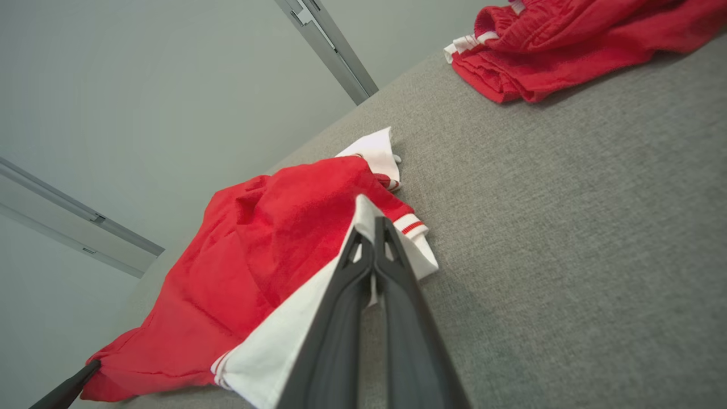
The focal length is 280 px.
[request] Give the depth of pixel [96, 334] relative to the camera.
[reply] Approx. 78.6 centimetres
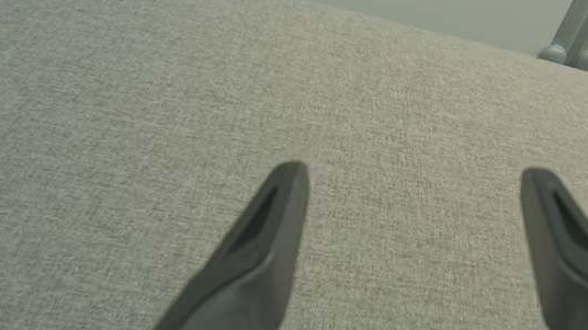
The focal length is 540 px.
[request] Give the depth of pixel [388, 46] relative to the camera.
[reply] Approx. 32.1 centimetres
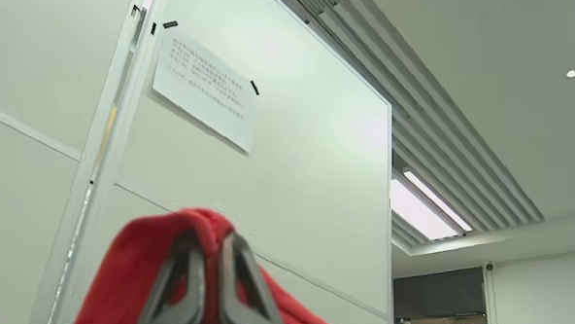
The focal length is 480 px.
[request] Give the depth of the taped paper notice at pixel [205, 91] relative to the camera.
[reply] Approx. 89.5 centimetres
